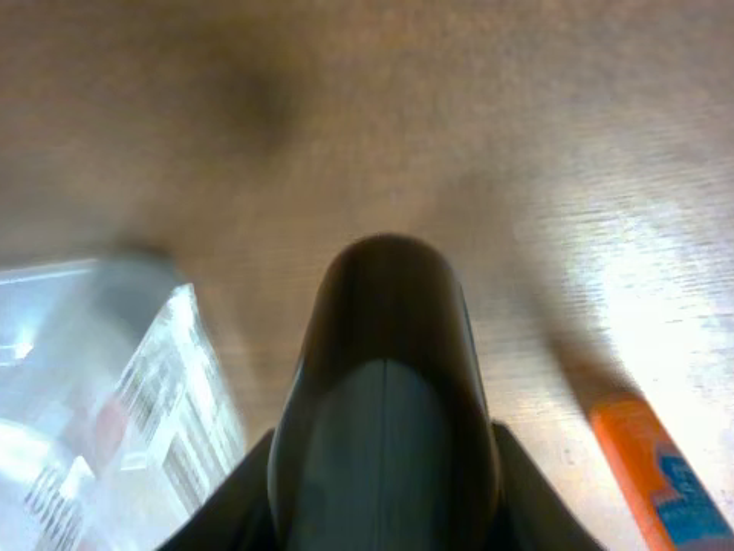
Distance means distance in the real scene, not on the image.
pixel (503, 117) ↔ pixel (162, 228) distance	12.8 centimetres
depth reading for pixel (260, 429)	23.5 centimetres
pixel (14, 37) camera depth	15.4 centimetres
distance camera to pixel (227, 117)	16.4 centimetres
